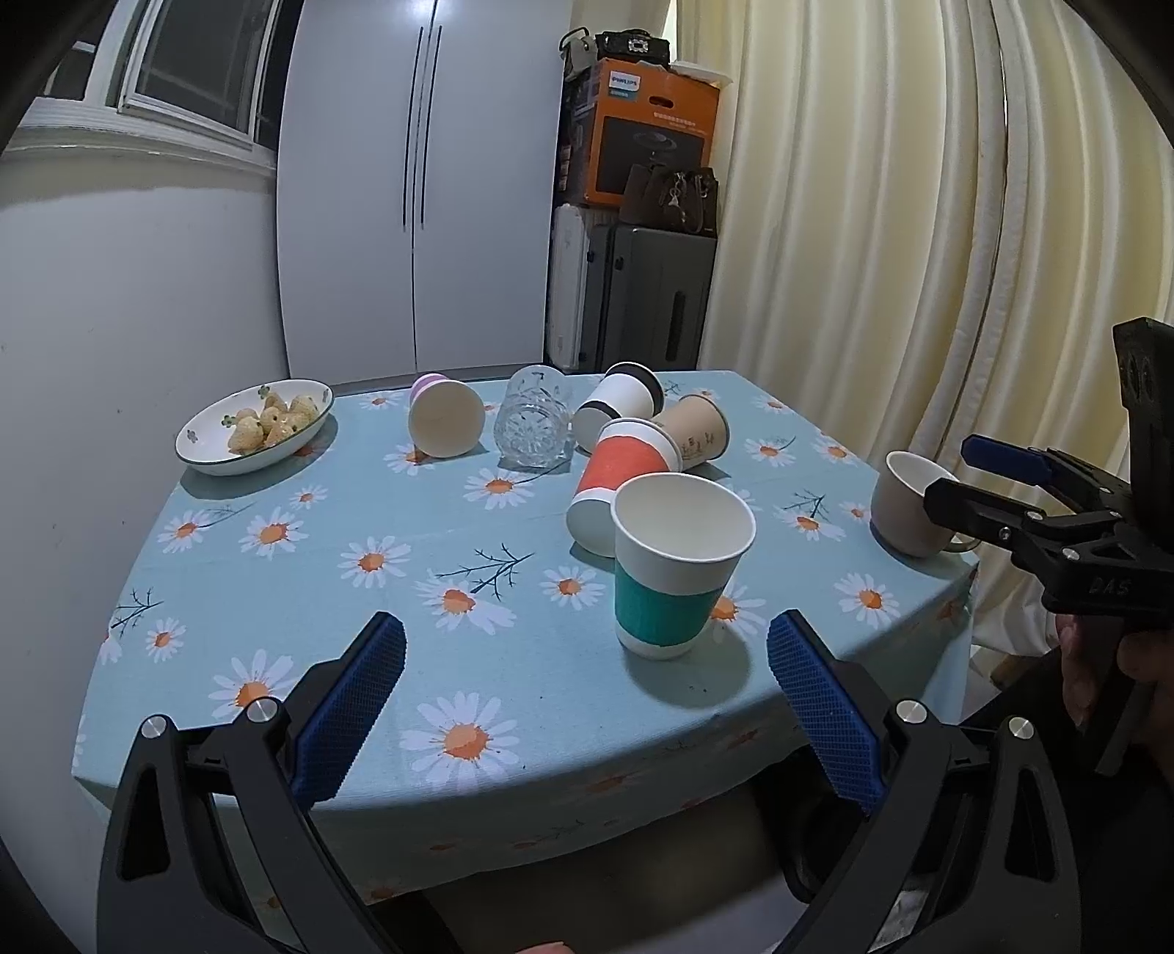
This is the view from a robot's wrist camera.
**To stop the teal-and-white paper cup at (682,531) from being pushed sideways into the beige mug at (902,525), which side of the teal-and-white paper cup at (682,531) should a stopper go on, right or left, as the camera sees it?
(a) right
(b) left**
a

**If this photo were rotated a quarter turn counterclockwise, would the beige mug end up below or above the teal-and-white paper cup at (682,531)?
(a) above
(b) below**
a

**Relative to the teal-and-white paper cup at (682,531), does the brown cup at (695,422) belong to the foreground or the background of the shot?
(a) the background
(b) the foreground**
a

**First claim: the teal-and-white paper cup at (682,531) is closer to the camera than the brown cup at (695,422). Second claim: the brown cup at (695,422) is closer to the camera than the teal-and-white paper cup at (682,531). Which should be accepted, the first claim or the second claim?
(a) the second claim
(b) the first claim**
b

